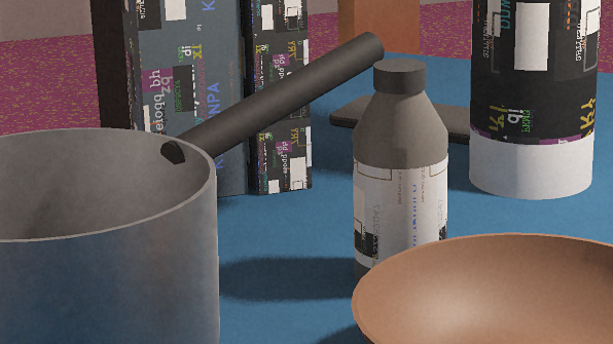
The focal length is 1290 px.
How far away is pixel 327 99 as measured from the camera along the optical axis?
3.699 feet

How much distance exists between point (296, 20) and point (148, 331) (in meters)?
0.309

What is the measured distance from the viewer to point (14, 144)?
2.451 feet

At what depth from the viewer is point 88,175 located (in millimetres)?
761

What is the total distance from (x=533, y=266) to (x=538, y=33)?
0.199 m

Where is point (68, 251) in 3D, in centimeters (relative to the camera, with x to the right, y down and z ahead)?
(-11.0, 3.7, 60.0)

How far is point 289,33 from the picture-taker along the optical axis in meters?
0.877

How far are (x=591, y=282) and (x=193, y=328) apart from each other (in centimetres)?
21.7

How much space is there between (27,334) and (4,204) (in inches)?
6.20

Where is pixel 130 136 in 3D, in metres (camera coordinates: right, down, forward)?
(-0.101, -0.021, 0.747)

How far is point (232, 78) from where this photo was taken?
0.881 metres

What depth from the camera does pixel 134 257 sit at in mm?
617

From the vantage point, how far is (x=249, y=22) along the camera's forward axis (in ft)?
2.863

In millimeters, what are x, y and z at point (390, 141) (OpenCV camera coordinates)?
(47, -17, 719)

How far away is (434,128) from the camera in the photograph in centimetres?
72.7

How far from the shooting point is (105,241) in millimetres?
606
